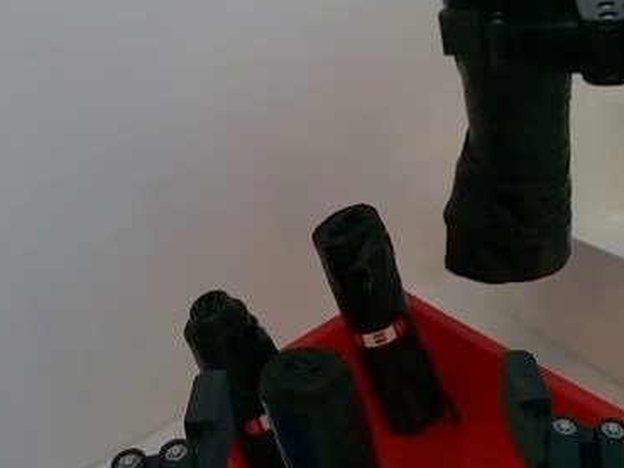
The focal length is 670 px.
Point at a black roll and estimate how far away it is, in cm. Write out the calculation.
Position in the image: (352, 240)
Endpoints: (350, 331), (409, 309)
Size in pixels = √((409 − 350)² + (331 − 309)²) = 63 px
Physical size ≈ 4.0 cm
Distance from the camera = focal length × physical size / size in pixels = 670 × 4.0 / 63 = 42.5 cm
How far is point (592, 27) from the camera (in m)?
0.236
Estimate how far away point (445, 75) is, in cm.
61.1
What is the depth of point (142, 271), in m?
0.505
